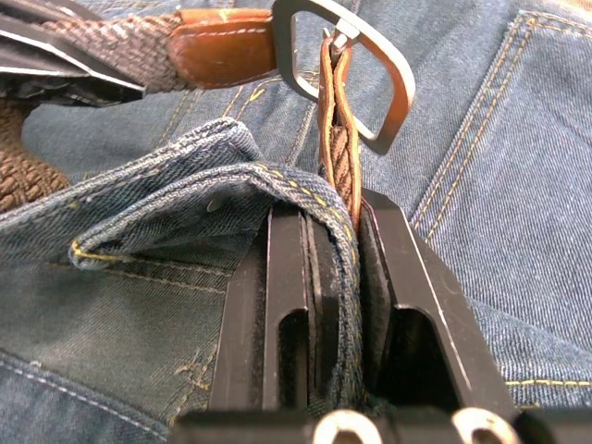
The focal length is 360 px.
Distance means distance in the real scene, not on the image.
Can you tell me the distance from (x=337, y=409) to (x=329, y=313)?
0.018m

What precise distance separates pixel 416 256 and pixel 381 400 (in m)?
0.026

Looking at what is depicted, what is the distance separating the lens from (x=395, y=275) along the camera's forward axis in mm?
60

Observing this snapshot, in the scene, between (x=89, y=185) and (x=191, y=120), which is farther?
(x=191, y=120)

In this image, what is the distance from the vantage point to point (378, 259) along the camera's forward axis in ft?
0.209

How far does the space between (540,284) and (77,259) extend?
137mm

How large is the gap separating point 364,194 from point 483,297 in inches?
2.50

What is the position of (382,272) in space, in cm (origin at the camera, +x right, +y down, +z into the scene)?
(1.5, 0.9, 6.2)

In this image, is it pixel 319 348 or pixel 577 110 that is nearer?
pixel 319 348

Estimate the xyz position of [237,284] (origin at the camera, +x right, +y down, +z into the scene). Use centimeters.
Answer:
(-1.0, 1.1, 6.1)

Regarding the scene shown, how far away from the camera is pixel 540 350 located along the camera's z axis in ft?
0.322

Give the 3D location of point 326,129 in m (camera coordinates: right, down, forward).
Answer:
(0.007, -0.021, 0.083)

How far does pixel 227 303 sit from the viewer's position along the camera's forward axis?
59 millimetres

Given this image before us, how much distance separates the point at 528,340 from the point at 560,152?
0.286 feet

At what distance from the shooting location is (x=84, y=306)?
12.1 cm

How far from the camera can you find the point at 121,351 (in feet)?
0.362

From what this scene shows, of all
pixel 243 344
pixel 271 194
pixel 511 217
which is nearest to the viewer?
pixel 243 344

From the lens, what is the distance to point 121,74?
0.383 feet

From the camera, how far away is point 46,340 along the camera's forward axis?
118 millimetres

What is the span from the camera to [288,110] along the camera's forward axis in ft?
0.580

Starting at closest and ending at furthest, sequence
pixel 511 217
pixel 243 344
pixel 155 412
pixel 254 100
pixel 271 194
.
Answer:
1. pixel 243 344
2. pixel 271 194
3. pixel 155 412
4. pixel 511 217
5. pixel 254 100

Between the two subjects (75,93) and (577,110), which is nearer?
(75,93)

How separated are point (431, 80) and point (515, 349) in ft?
0.423
